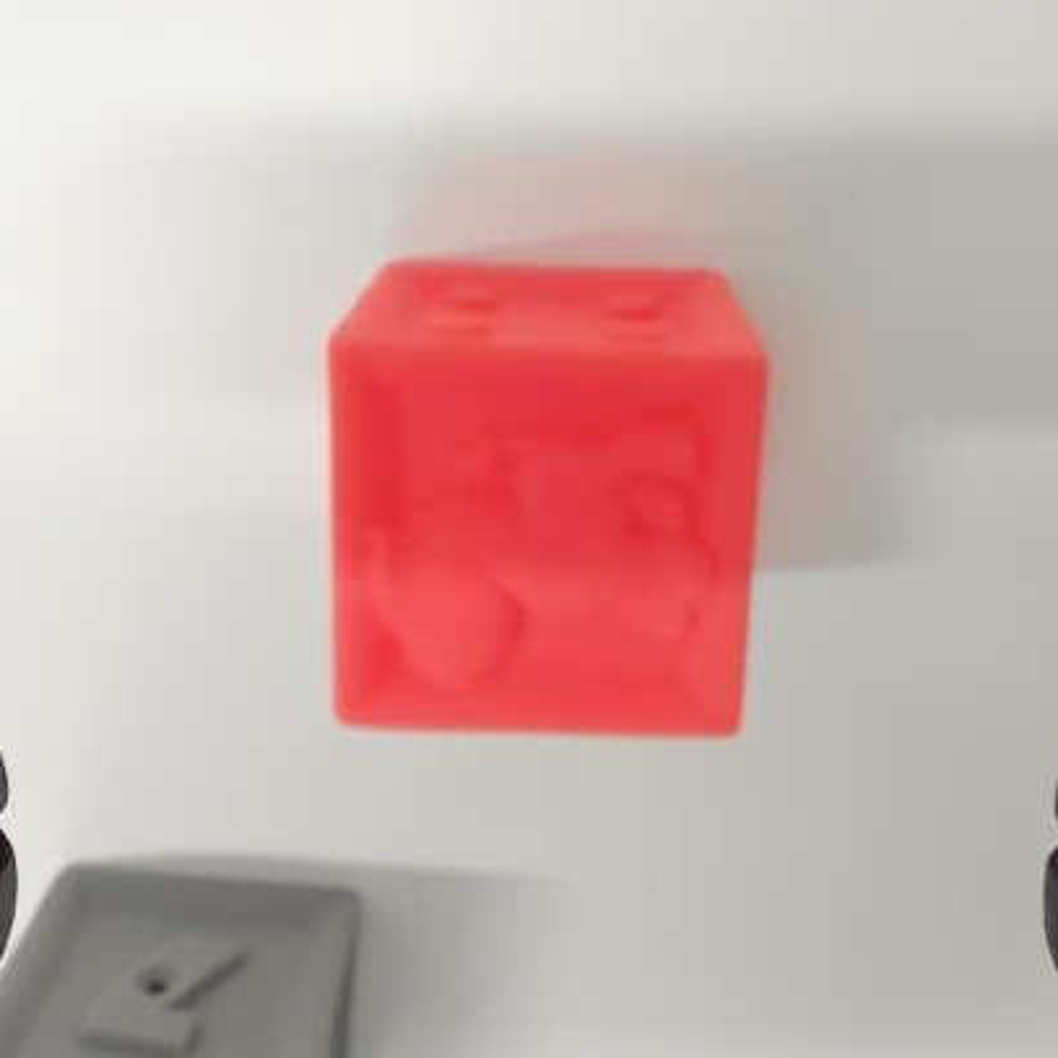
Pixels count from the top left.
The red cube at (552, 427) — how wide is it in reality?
about 5.3 cm
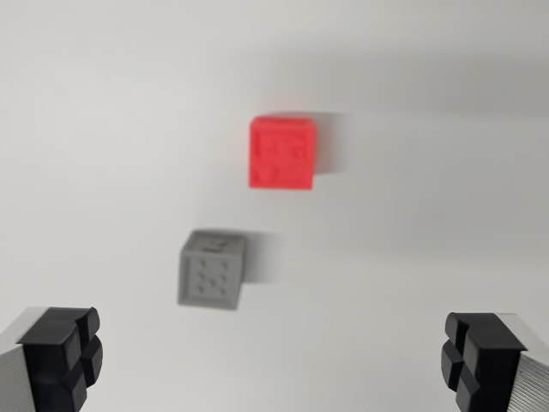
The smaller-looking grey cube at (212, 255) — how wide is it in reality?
about 5.5 cm
